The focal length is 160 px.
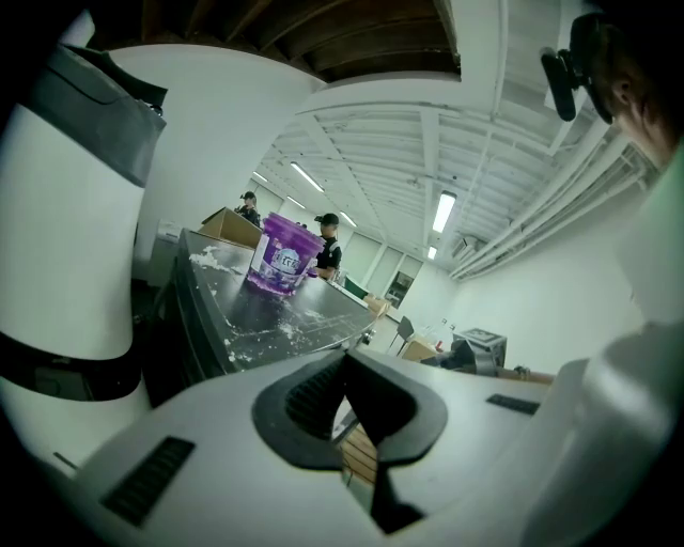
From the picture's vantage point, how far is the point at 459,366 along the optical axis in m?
0.161

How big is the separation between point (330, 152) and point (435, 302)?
427.1 centimetres

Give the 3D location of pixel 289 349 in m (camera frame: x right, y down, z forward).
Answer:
(-0.075, 0.110, 0.207)

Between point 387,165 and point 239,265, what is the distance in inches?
102.97

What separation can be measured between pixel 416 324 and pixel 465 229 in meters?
2.740

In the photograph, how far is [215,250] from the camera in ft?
1.251

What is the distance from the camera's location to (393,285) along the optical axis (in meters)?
4.384

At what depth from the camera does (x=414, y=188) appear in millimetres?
2417

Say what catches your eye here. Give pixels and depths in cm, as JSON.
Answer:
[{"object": "tub", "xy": [283, 253], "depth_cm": 34.0}]

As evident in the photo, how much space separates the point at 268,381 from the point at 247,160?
1.670 metres

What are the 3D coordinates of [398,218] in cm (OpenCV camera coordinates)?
(137.6, -132.6, 380.4)

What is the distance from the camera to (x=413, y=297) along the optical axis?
4.182m

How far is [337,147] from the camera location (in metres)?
2.350

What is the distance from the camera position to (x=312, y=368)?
0.079m

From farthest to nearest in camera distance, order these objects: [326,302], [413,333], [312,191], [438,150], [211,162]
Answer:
[312,191]
[413,333]
[438,150]
[211,162]
[326,302]

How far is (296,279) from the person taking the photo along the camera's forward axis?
0.386m

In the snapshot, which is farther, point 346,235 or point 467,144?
point 346,235

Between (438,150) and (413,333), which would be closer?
(438,150)
